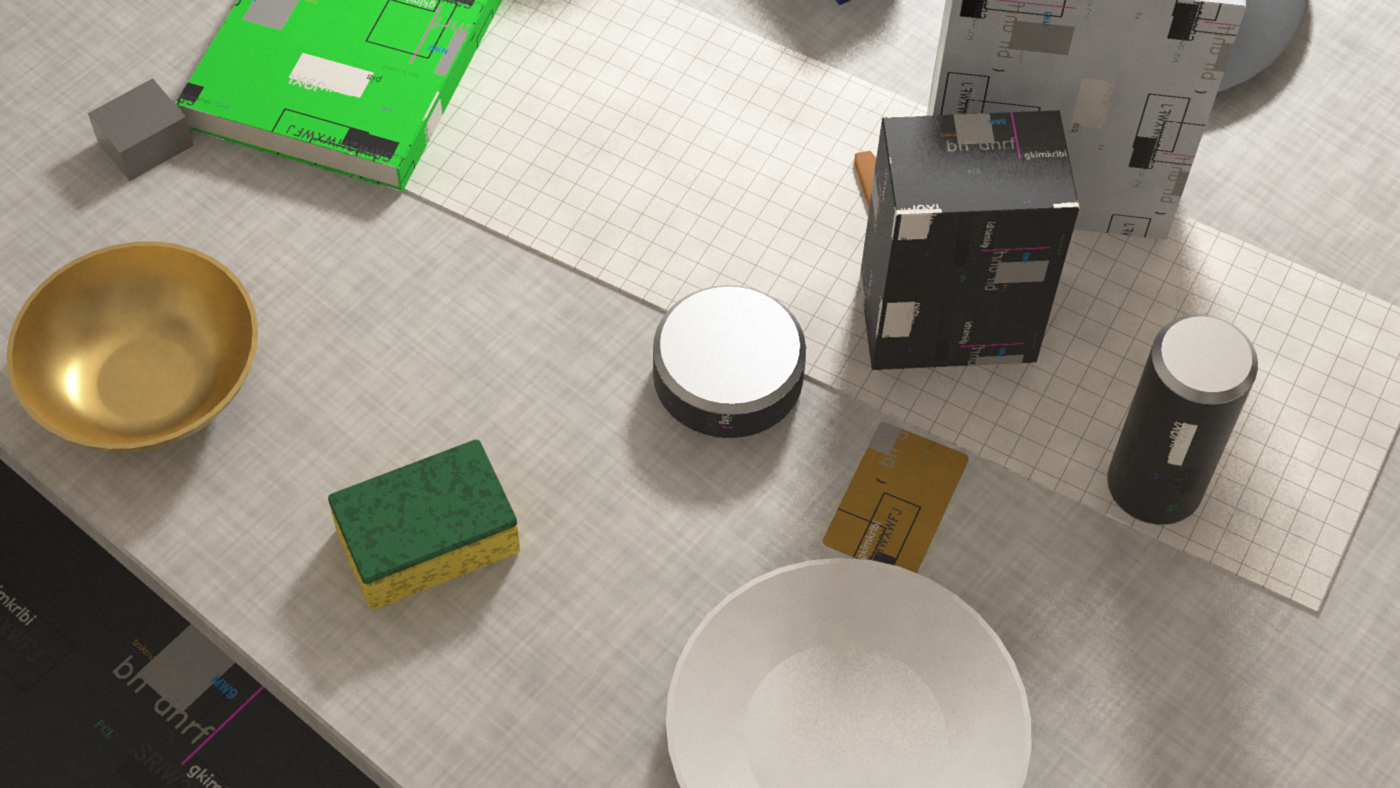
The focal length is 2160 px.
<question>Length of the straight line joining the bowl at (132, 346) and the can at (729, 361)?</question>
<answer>13.4 inches</answer>
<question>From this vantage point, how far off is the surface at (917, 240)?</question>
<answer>44.1 inches</answer>
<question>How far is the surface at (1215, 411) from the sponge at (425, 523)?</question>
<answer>16.1 inches</answer>
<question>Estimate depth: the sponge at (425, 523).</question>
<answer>44.5 inches</answer>
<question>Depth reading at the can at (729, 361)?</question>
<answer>46.7 inches</answer>
